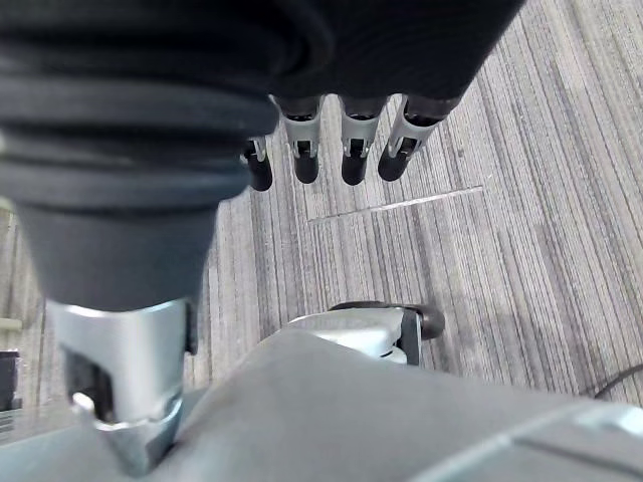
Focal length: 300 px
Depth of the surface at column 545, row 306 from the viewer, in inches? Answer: Around 18.0 in.
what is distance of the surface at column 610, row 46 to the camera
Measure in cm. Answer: Somewhere near 49.2 cm.
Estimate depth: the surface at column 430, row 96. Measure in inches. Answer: That's 3.2 in.
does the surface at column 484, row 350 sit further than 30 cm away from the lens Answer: Yep
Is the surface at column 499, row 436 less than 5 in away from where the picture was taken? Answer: Yep
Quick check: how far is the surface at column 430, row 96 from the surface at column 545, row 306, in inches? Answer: roughly 20.0 in
